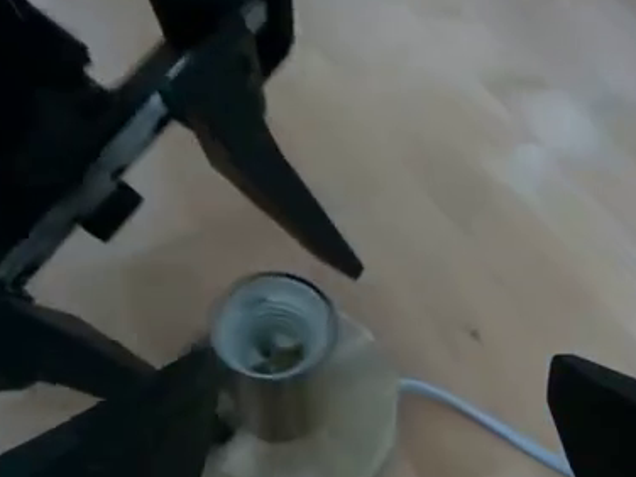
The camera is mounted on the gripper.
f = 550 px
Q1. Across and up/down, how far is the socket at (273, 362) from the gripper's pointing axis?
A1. 3.0 centimeters left and 3.3 centimeters down

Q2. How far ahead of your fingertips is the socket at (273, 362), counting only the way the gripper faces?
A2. 6.1 centimeters

